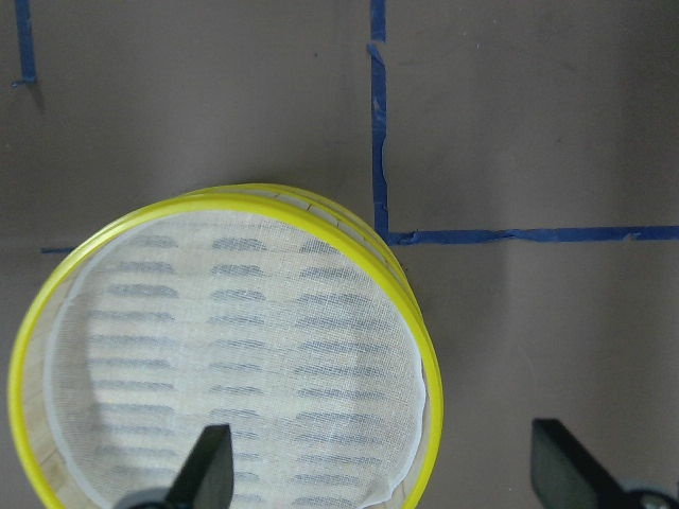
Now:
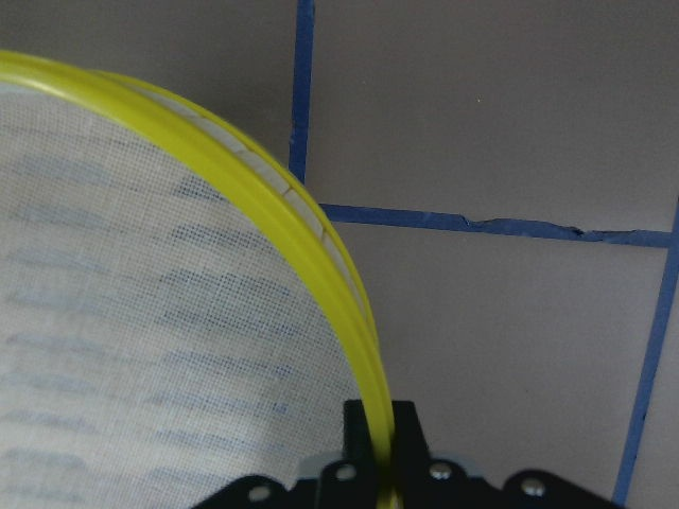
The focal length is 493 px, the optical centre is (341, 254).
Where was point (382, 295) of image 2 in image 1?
out of view
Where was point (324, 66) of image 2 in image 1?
out of view
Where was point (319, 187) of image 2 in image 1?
out of view
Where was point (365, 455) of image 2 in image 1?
on the gripper
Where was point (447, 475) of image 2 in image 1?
on the gripper
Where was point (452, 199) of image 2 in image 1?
out of view
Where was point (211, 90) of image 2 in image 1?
[652, 142]
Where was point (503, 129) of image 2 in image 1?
out of view
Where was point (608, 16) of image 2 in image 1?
out of view
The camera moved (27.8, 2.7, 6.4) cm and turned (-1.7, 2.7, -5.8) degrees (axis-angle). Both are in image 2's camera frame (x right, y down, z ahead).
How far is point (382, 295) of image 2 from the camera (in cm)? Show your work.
In image 1: out of view, so can't triangulate
Estimated depth ≈ 30.5 cm
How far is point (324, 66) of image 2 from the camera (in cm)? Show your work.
In image 1: out of view, so can't triangulate
Estimated depth ≈ 27.8 cm
